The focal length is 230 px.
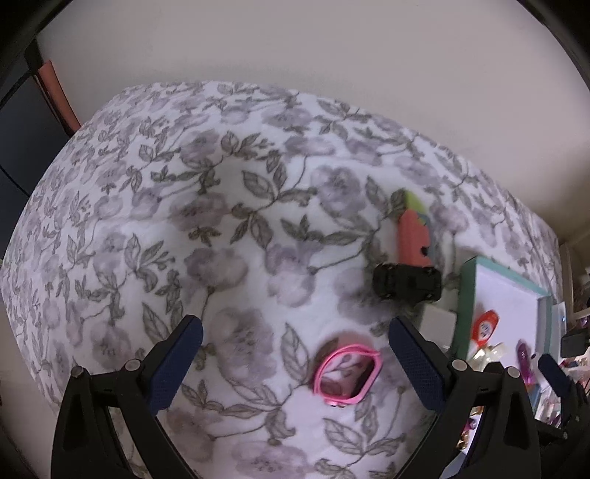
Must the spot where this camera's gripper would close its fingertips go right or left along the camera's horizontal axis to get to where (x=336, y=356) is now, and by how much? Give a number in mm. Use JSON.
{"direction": "right", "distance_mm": 37}

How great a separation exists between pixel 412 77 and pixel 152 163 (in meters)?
0.426

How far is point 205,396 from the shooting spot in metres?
0.171

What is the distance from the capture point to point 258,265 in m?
0.220

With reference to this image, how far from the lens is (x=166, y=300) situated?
203mm

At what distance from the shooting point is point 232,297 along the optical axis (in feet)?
0.680

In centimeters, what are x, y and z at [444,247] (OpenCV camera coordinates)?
(18.4, -0.8, 23.2)

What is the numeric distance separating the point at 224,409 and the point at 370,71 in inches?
19.38

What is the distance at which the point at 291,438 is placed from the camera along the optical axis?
0.159 meters

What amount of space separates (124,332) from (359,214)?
294 millimetres

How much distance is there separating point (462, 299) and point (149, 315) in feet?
1.118

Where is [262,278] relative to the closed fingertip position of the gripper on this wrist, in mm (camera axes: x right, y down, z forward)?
(-30, -10, 85)

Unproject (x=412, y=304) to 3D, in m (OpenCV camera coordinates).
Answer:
(0.123, 0.054, 0.208)

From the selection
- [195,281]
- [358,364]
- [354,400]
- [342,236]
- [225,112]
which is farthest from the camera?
[225,112]

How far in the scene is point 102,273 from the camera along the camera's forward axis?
208 millimetres

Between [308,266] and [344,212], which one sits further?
[344,212]

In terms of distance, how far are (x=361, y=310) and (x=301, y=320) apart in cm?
5.8

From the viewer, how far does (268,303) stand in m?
0.206

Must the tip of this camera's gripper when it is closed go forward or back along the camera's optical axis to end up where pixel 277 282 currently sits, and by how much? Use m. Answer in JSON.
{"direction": "forward", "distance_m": 0.084}

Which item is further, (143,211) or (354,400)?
(143,211)

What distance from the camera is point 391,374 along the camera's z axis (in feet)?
0.599

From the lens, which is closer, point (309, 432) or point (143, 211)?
point (309, 432)

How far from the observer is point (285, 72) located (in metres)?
0.323

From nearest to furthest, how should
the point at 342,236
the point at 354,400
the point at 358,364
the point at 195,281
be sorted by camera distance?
the point at 354,400
the point at 358,364
the point at 195,281
the point at 342,236

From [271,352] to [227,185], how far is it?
19.1cm

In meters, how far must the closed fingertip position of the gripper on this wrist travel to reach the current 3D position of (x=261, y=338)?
0.082

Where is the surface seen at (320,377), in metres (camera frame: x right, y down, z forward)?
(0.022, 0.106, 0.172)
